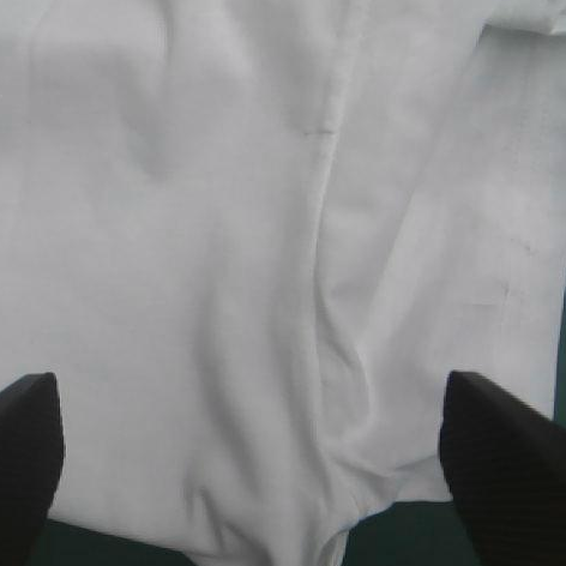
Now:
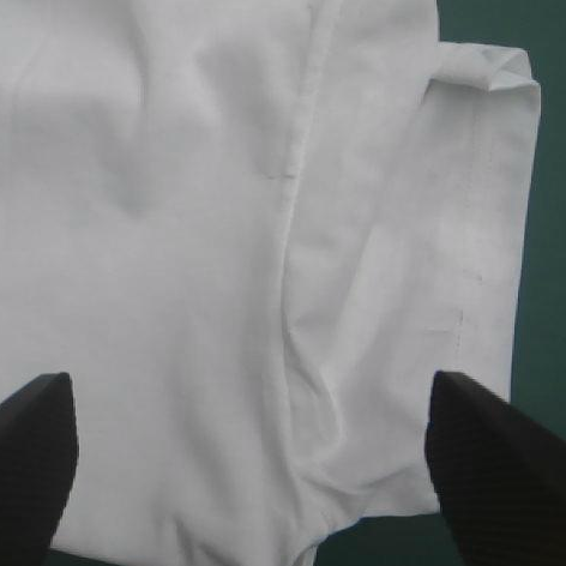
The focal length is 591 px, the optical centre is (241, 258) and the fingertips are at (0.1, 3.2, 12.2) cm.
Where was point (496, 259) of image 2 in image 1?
[546, 228]
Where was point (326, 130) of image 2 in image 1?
[369, 79]
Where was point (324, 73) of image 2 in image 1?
[369, 15]
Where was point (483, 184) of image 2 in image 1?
[536, 144]
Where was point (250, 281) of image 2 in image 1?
[281, 247]
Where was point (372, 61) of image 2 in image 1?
[422, 2]
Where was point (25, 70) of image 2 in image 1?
[42, 17]
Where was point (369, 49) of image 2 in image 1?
out of view
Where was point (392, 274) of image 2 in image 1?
[434, 241]
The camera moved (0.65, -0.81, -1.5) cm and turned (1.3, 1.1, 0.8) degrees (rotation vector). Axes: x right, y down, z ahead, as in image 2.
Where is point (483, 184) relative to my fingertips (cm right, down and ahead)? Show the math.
Same point in image 1: (536, 144)
Lens distortion: small
Corrected for the turn = (536, 144) rotated by (-1.3, -1.1, -0.8) degrees = (519, 155)
Disparity in x = 519 - 483 = 36 px
Pixels from centre = 519 - 241 = 278 px
Depth = (focal length · move right - pixels from centre · move ahead) / disparity = (591 · 0.65 - 278 · (-1.5)) / 36 = (384.15 - (-417)) / 36 = 801.15 / 36 = 22.3 cm
Right of the camera = (x - centre x) · depth / focal length = (483 - 241) · 22.3 / 591 = 9.1 cm
Down from the camera = (y - centre y) · depth / focal length = (184 - 258) · 22.3 / 591 = -2.8 cm
Offset = (right, down, depth) - fingertips = (9.1, -2.8, 22.3) - (0.1, 3.2, 12.2) = (9.0, -6.0, 10.1) cm
Between the fingers? no
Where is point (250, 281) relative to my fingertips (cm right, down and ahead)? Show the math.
Same point in image 1: (281, 247)
Lens distortion: small
Corrected for the turn = (281, 247) rotated by (-1.3, -1.1, -0.8) degrees = (270, 260)
Disparity in y = 260 - 281 = -21 px
Pixels from centre = 260 - 258 = 2 px
Depth = (focal length · move down - pixels from centre · move ahead) / disparity = (591 · (-0.81) - 2 · (-1.5)) / (-21) = (-478.71 - (-3)) / (-21) = -475.71 / (-21) = 22.7 cm
Right of the camera = (x - centre x) · depth / focal length = (250 - 241) · 22.7 / 591 = 0.3 cm
Down from the camera = (y - centre y) · depth / focal length = (281 - 258) · 22.7 / 591 = 0.9 cm
Offset = (right, down, depth) - fingertips = (0.3, 0.9, 22.7) - (0.1, 3.2, 12.2) = (0.2, -2.3, 10.5) cm
Between the fingers? no
